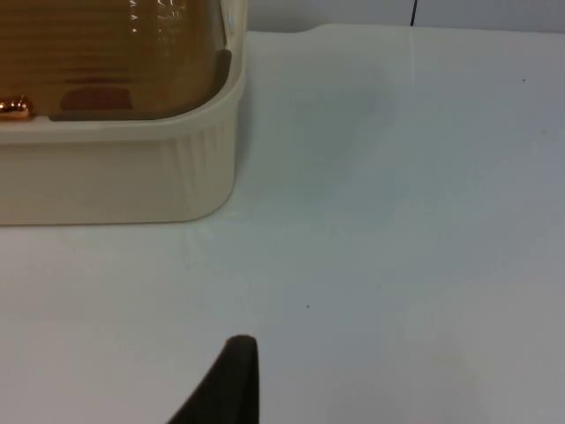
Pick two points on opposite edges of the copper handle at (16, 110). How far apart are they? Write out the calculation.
Real span ~ 1.7 cm
Opposite edges: (16, 96), (16, 120)
Span in the image = 120 - 96 = 24 px
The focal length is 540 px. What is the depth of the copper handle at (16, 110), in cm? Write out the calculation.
Distance = focal length * real span / span in the image = 540 * 1.7 / 24 = 38.2 cm
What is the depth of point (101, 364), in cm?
41.2
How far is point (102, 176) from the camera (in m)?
0.44
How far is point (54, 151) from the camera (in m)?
0.41
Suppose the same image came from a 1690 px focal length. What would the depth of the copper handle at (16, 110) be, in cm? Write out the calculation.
Distance = focal length * real span / span in the image = 1690 * 1.7 / 24 = 119.7 cm
